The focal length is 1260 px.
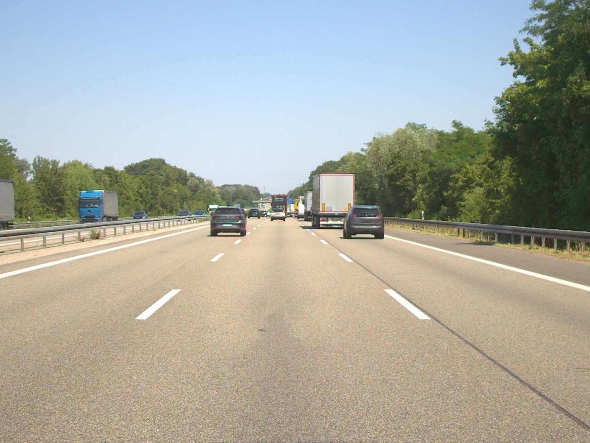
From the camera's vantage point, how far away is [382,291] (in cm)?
2222

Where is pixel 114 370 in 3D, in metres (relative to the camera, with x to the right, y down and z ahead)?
(-1.66, 1.36, 11.64)

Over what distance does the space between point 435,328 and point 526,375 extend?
430cm

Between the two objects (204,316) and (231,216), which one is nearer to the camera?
(204,316)

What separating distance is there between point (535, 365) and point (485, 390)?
1804 millimetres

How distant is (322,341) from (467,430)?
5719mm

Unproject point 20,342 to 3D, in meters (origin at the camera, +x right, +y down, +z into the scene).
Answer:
(-3.01, 1.31, 13.84)

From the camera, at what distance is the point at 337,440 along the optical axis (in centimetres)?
815

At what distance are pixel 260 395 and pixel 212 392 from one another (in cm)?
48

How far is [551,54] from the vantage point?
6073cm

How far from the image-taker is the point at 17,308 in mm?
18191

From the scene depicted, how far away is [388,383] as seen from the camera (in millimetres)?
10890

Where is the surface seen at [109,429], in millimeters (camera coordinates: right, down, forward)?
(-1251, 1390, 8518)

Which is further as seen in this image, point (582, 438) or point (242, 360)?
point (242, 360)

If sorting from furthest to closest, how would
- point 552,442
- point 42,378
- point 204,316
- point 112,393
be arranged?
point 204,316
point 42,378
point 112,393
point 552,442

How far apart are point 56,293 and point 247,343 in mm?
7959

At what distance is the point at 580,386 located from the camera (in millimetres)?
10698

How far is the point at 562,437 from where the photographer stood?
8343 millimetres

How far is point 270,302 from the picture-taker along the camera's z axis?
1961 cm

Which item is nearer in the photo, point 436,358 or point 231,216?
point 436,358

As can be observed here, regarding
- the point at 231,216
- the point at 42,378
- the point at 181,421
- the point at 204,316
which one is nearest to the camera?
the point at 181,421

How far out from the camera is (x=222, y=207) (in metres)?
63.3

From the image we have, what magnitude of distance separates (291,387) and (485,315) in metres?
7.51
